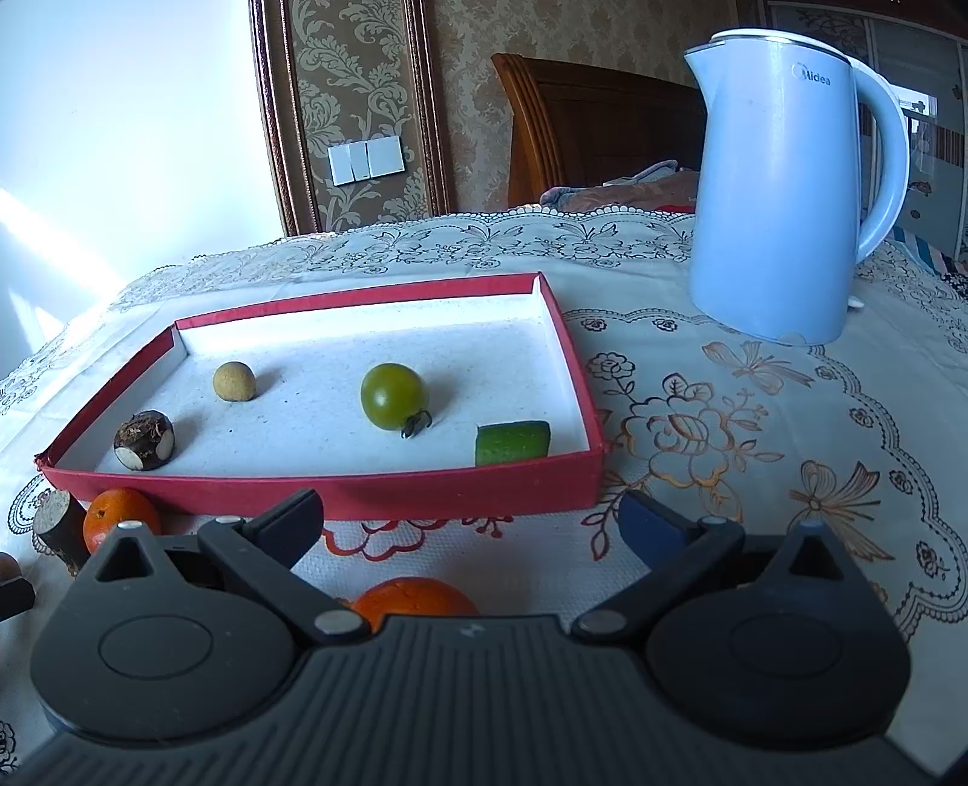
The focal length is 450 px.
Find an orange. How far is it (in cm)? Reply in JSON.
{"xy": [415, 602], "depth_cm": 12.0}
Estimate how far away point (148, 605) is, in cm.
5.0
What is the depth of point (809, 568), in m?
0.06
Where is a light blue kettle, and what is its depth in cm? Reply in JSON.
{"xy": [787, 188], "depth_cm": 23.1}
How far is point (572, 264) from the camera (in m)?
0.42
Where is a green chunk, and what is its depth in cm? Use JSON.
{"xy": [513, 442], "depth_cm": 17.3}
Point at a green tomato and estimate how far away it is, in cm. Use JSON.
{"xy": [394, 396], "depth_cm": 21.6}
